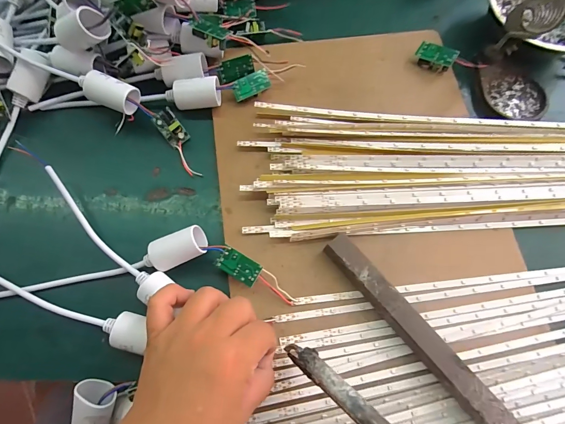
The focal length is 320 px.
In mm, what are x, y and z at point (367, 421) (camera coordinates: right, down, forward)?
(50, 126, 190)

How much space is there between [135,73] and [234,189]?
162mm

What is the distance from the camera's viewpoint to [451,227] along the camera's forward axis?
0.314 metres

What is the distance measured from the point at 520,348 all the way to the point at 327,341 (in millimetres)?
160

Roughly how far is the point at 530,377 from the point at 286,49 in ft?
1.234

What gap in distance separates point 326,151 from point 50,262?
0.275m

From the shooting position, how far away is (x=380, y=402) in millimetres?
250

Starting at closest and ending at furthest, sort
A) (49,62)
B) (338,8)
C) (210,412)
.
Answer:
(210,412)
(49,62)
(338,8)

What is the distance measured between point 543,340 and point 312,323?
191 mm

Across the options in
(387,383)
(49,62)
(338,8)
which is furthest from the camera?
(338,8)

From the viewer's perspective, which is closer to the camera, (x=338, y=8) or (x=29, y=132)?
(x=29, y=132)

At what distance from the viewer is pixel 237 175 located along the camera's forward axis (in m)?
0.306

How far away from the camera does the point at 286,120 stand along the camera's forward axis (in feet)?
1.050

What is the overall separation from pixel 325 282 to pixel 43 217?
267 mm

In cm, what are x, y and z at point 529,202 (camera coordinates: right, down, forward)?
(22.6, -0.7, 31.8)

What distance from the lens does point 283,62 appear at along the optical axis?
335mm

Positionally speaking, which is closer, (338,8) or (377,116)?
(377,116)

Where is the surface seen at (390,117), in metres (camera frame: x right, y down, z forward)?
(0.108, -0.095, 0.341)

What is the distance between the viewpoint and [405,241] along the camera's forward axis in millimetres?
307

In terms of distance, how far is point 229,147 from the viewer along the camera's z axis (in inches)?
12.41

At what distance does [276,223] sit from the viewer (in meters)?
0.290

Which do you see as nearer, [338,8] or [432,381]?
[432,381]

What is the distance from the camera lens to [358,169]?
0.303 meters
